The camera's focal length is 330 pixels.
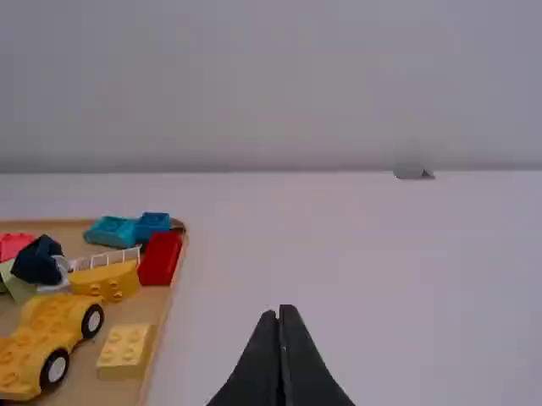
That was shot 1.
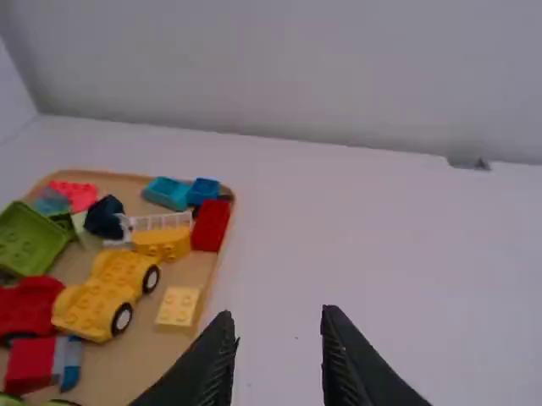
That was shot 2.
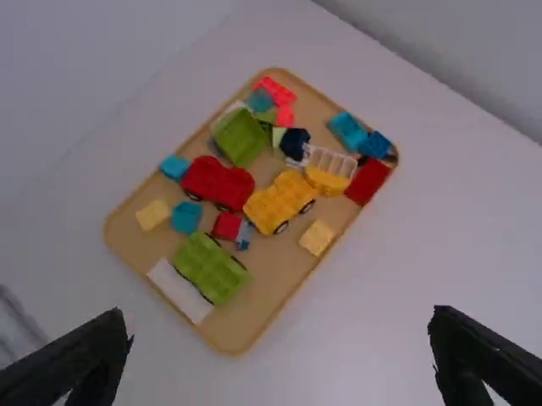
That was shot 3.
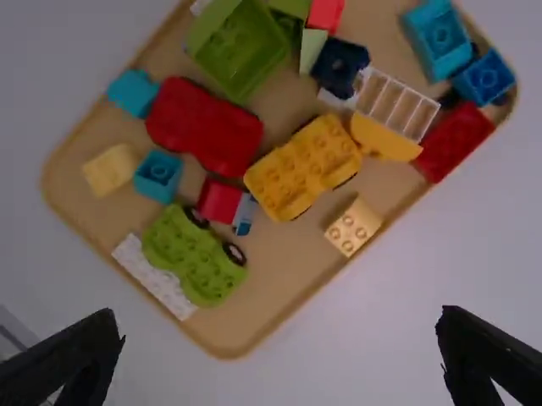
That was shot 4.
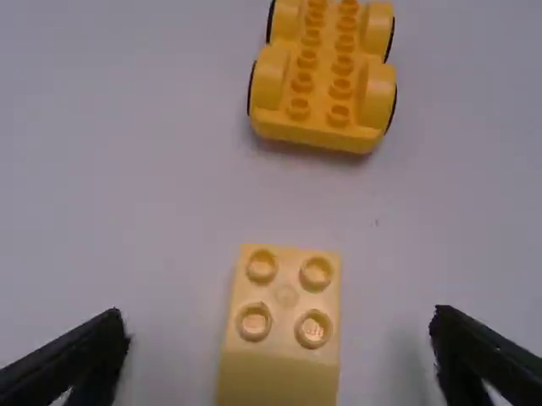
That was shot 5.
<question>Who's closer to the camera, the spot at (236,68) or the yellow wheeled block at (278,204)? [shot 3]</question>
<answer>yellow wheeled block at (278,204)</answer>
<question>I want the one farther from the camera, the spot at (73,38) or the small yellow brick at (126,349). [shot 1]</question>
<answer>spot at (73,38)</answer>
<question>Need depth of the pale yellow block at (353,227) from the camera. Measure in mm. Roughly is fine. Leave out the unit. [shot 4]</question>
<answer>292</answer>
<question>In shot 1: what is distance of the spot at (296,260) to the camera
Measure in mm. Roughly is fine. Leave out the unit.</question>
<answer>385</answer>
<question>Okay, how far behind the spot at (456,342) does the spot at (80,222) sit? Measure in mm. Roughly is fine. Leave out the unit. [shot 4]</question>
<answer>238</answer>
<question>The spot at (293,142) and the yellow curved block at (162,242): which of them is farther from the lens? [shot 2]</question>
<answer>spot at (293,142)</answer>
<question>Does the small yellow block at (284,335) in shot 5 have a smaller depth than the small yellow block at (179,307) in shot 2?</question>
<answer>Yes.</answer>
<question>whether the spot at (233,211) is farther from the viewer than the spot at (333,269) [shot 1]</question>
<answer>Yes.</answer>
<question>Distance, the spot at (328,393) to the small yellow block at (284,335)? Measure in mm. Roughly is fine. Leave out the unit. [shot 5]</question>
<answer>18</answer>
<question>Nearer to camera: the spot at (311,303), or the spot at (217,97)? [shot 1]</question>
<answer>spot at (311,303)</answer>
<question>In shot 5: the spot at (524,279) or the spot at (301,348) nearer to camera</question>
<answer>spot at (301,348)</answer>
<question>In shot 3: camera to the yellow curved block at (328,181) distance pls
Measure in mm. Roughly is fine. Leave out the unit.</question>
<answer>450</answer>
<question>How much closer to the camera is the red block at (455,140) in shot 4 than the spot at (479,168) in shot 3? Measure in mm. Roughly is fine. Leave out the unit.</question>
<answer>214</answer>
